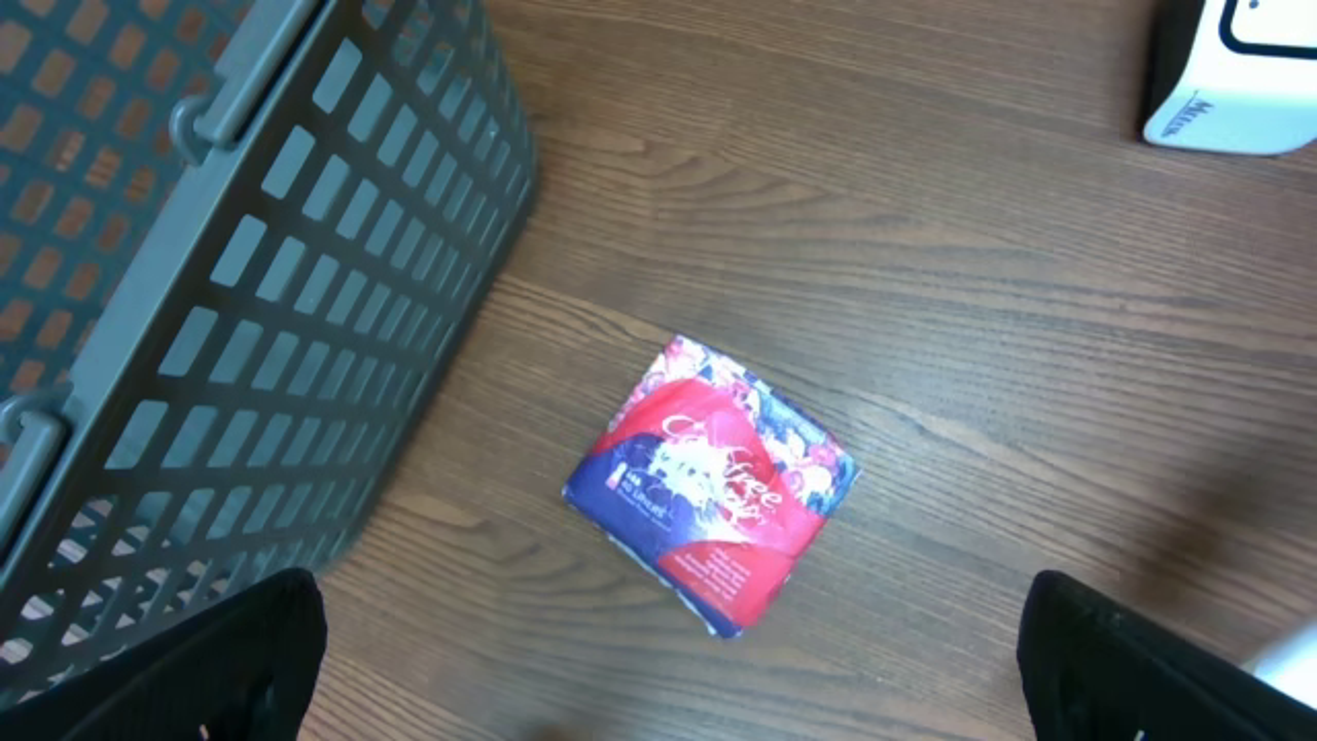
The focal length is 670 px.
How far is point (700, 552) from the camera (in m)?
0.369
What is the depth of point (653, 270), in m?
0.457
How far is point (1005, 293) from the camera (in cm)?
42.0
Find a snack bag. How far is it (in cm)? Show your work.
Pixel: (710, 482)
Edge pixels: (615, 415), (801, 555)
Size in the image = √((801 - 615)² + (555 - 415)²) = 233 px
True size ≈ 13.1 cm
Distance = focal length · true size / size in the image = 670 · 13.1 / 233 = 37.7 cm
